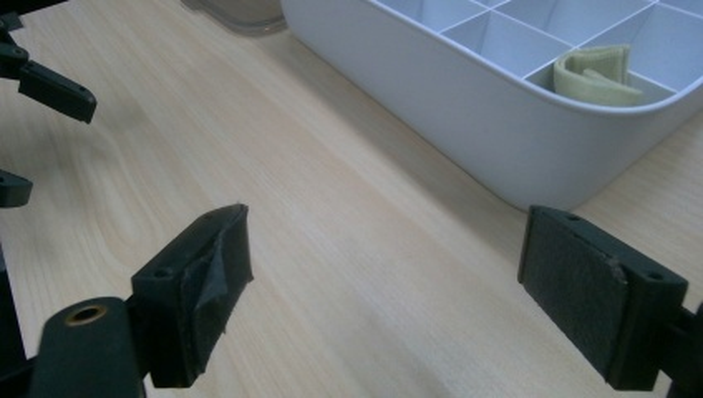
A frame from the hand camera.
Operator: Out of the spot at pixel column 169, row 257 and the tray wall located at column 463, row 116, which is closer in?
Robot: spot at pixel column 169, row 257
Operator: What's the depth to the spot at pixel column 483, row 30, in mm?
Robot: 237
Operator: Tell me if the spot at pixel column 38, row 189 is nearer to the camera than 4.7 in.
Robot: Nope.
